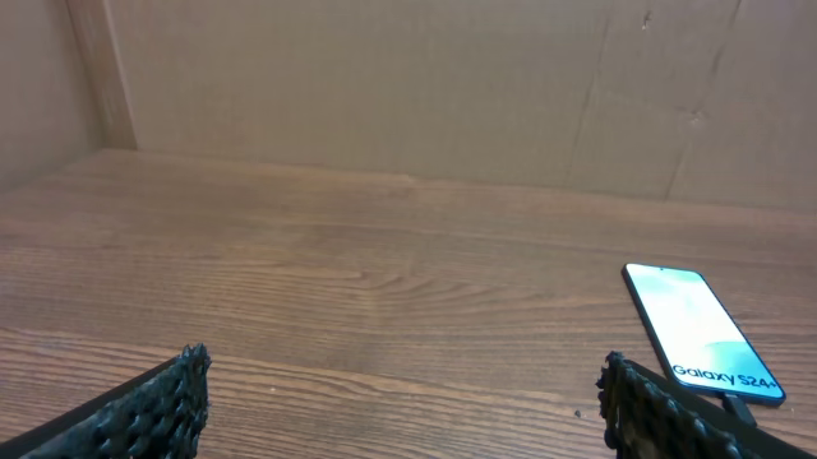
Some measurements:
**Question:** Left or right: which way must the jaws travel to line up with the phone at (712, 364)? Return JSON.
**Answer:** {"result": "right"}

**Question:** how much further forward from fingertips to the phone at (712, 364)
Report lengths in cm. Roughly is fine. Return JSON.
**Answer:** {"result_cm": 17}

